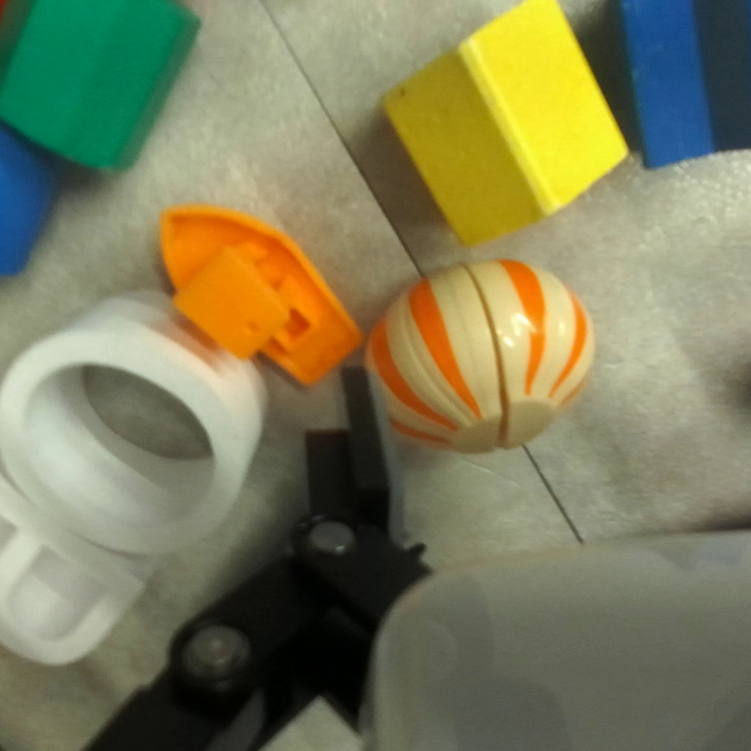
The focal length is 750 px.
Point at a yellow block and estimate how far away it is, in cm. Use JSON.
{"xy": [501, 115], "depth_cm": 15.6}
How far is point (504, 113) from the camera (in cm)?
15.6
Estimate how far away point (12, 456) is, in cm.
19.8
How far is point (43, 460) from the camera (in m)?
0.20
